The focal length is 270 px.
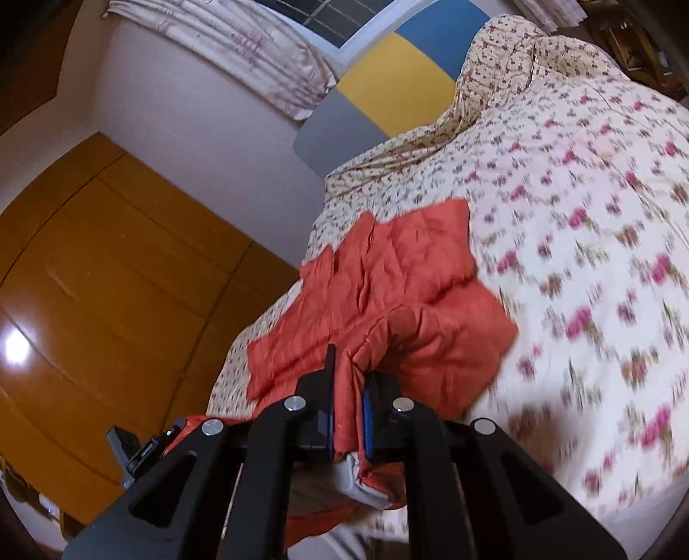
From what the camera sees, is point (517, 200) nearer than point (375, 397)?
No

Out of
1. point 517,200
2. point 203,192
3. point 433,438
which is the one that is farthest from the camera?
point 203,192

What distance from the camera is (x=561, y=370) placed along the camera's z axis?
15.7 centimetres

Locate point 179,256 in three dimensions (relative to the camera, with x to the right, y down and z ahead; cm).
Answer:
(-106.6, -21.8, 146.9)

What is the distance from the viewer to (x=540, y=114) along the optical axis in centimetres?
30.9

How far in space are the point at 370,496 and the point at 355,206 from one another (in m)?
1.047

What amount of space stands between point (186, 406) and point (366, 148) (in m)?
1.549

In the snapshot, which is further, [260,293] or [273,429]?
[260,293]

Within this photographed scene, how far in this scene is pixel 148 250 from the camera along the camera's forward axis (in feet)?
4.355

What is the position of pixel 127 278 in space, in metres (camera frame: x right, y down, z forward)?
(-1.265, -0.071, 1.168)

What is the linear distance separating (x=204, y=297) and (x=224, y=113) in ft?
3.760

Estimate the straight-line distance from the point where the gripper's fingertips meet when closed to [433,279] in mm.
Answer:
195

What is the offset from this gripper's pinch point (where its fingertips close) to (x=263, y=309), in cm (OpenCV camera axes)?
(-55.4, 9.2, 163.1)

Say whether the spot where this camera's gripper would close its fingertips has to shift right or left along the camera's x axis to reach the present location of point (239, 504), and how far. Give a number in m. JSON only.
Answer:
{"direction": "left", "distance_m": 0.023}

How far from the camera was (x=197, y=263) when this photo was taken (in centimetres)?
154.6

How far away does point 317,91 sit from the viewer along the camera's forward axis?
0.993m

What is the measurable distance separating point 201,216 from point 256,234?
45.9 cm

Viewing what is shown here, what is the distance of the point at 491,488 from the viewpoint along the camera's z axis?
4.3 centimetres

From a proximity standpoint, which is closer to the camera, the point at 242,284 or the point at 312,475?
the point at 312,475

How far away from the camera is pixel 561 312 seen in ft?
0.591

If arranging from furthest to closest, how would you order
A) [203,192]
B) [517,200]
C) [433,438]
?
[203,192]
[517,200]
[433,438]

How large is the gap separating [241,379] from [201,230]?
1296mm

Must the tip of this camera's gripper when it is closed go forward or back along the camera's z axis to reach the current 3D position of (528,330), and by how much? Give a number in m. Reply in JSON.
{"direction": "forward", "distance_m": 0.074}

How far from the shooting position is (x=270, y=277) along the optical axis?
1.921 meters

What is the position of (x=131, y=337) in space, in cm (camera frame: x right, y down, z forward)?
(-114.6, 25.3, 107.1)

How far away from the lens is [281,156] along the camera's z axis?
1417 mm

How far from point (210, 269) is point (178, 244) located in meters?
0.292
